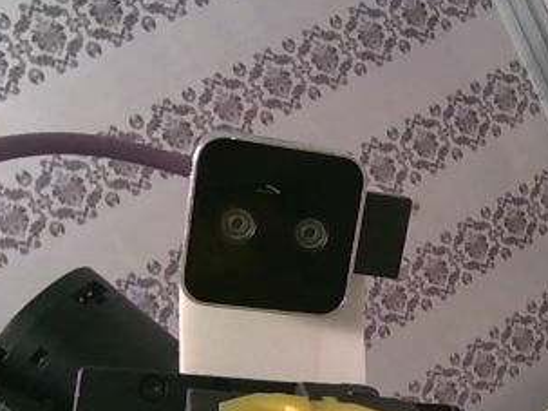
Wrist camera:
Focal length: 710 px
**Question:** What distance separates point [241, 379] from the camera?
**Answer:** ~18.0 centimeters

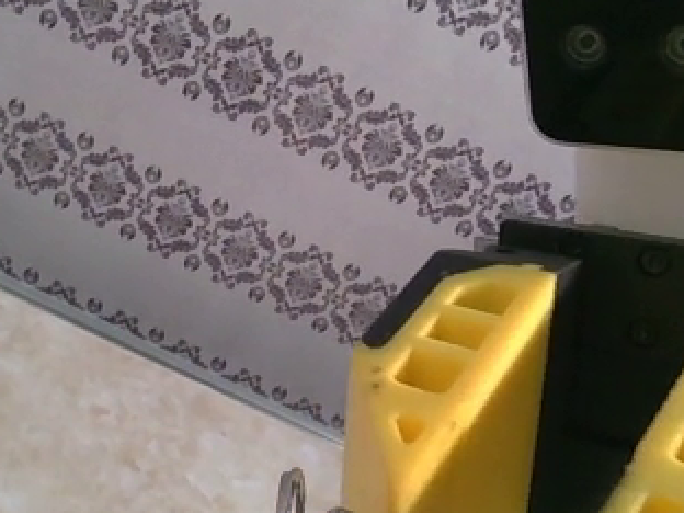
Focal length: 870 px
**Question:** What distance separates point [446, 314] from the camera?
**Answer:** ~16.1 centimeters

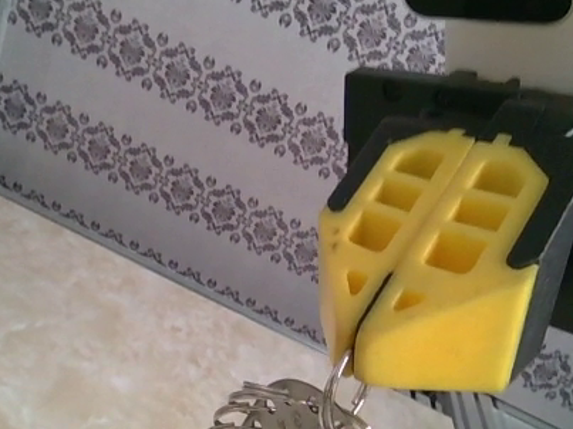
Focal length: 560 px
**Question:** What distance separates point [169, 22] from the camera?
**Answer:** ~64.1 centimeters

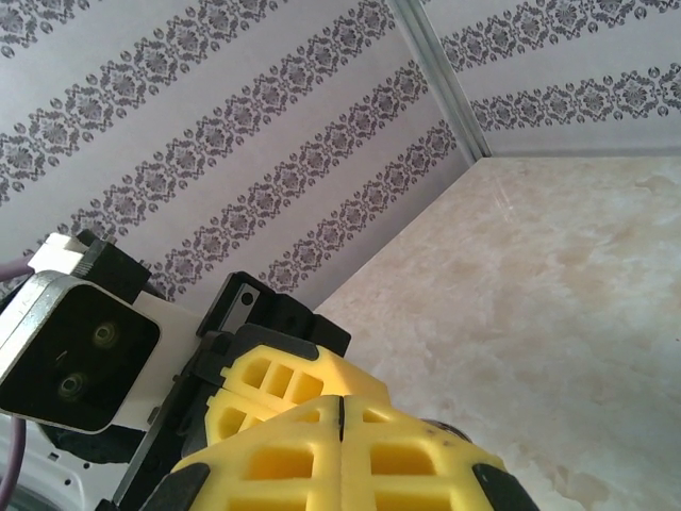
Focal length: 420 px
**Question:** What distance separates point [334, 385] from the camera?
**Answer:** ~13.3 centimeters

